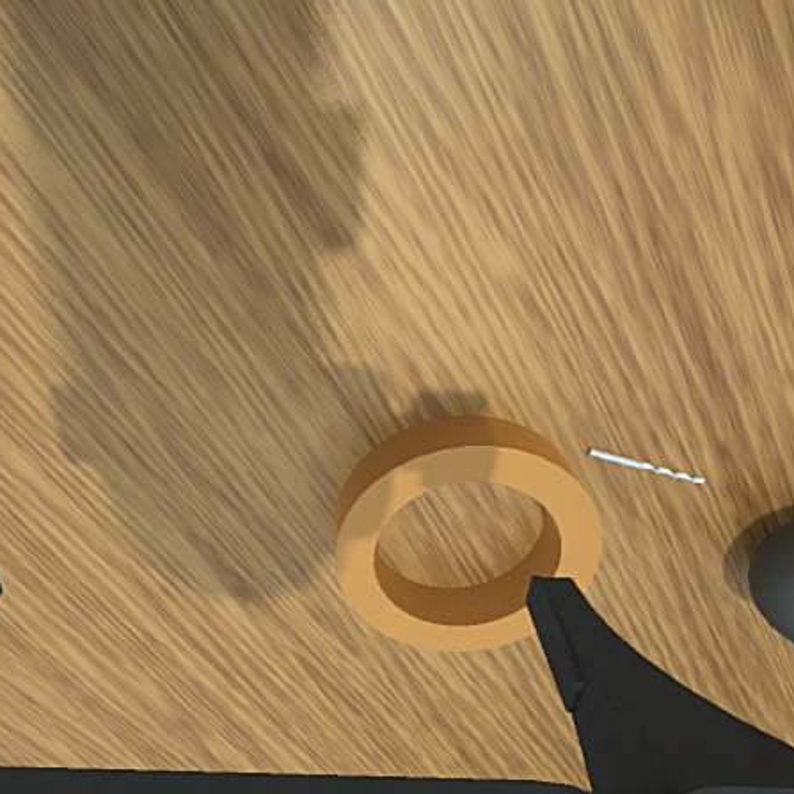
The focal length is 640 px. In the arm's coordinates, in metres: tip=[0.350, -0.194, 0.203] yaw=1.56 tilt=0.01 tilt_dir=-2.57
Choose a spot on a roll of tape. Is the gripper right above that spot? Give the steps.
Roll of tape: pixel (446, 462)
Going straight down, the gripper lands at: (297, 324)
Error right in the image ≈ 0.057 m
Error up in the image ≈ -0.044 m
Image right, in the arm's axes = (cos(yaw), sin(yaw)) = (cos(1.56), sin(1.56)) = (0.011, 1.000)
Image up, in the arm's axes = (-sin(yaw), cos(yaw)) = (-1.000, 0.011)
Move = error right · image right + error up · image up = 0.057 · (0.011, 1.000) + (-0.044) · (-1.000, 0.011) = (0.045, 0.057) m
New position = tip + move = (0.350, -0.194) + (0.045, 0.057) = (0.395, -0.137) m
Length of the move = √(0.045² + 0.057²) = 0.073 m
Lined up (within 0.02 m)? 0.073 ≥ 0.02, so no
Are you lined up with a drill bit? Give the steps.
Drill bit: pixel (640, 466)
Going straight down, the gripper lands at: (297, 324)
Error right in the image ≈ 0.141 m
Error up in the image ≈ -0.056 m
Image right, in the arm's axes = (cos(yaw), sin(yaw)) = (cos(1.56), sin(1.56)) = (0.011, 1.000)
Image up, in the arm's axes = (-sin(yaw), cos(yaw)) = (-1.000, 0.011)
Move = error right · image right + error up · image up = 0.141 · (0.011, 1.000) + (-0.056) · (-1.000, 0.011) = (0.058, 0.140) m
New position = tip + move = (0.350, -0.194) + (0.058, 0.140) = (0.408, -0.054) m
Length of the move = √(0.058² + 0.140²) = 0.152 m
Lined up (within 0.02 m)? 0.152 ≥ 0.02, so no
